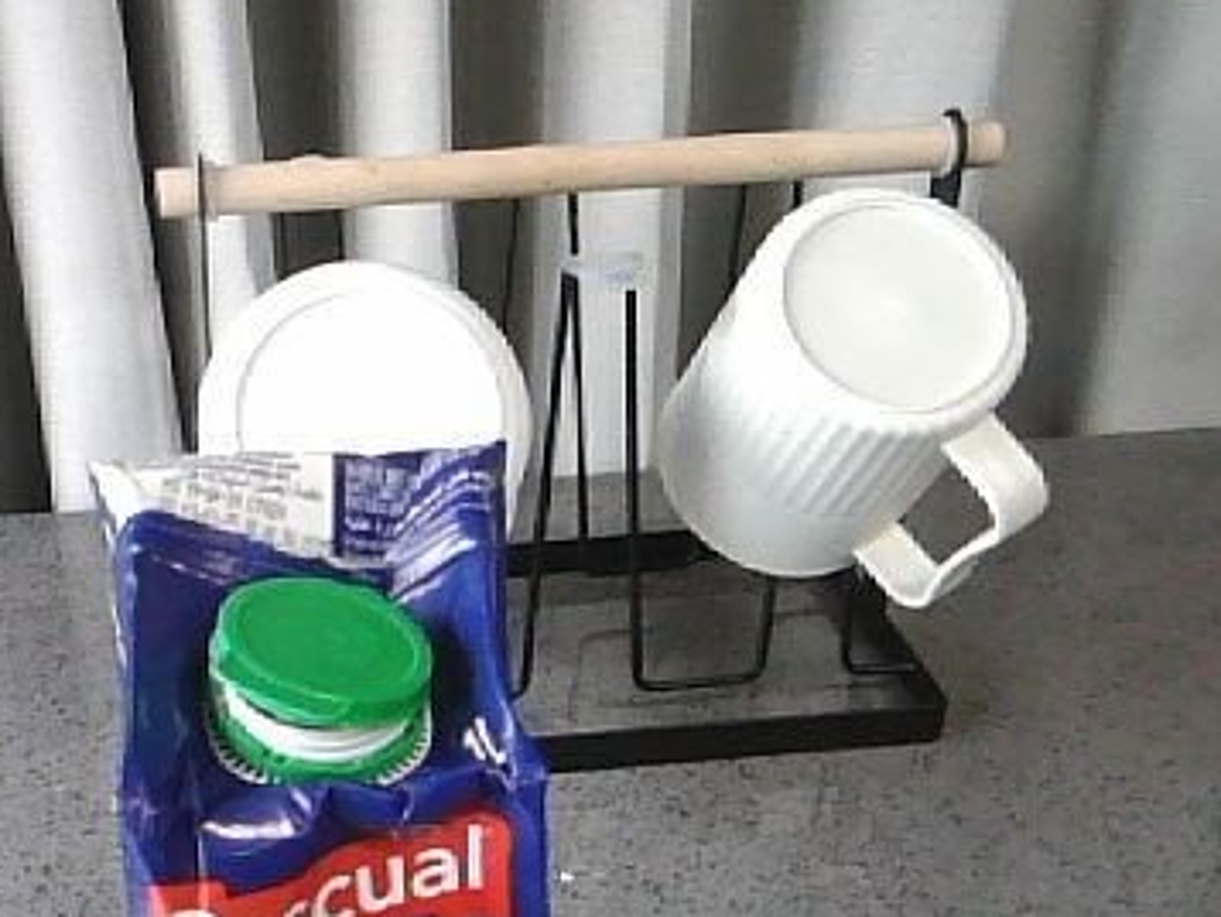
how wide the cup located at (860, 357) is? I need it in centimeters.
9.8 cm wide.
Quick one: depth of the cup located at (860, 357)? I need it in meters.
Maybe 0.437 m.
